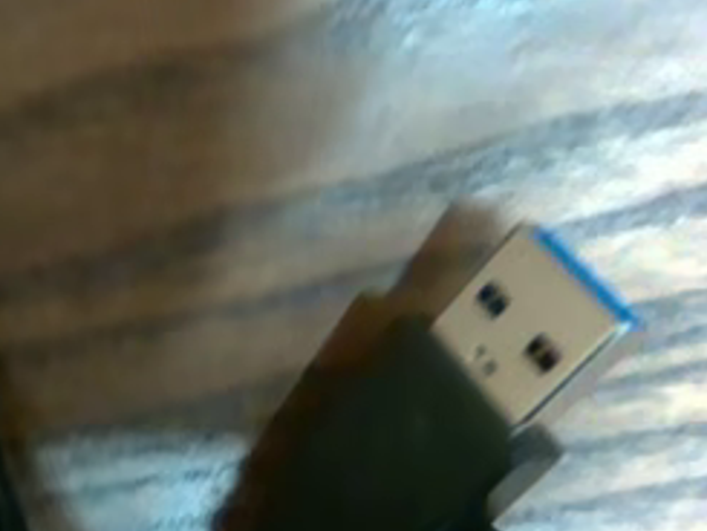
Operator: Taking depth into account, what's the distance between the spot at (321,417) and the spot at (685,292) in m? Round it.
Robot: Roughly 0.04 m in a straight line.
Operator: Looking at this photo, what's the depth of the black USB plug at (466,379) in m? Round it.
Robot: About 0.09 m.
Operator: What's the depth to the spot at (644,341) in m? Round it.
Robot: Approximately 0.10 m.
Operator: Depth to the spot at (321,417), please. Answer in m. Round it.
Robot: It's roughly 0.09 m from the lens.
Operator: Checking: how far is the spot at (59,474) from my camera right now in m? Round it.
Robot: 0.09 m from the camera.
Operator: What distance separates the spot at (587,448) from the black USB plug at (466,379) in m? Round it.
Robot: I get 0.02 m.
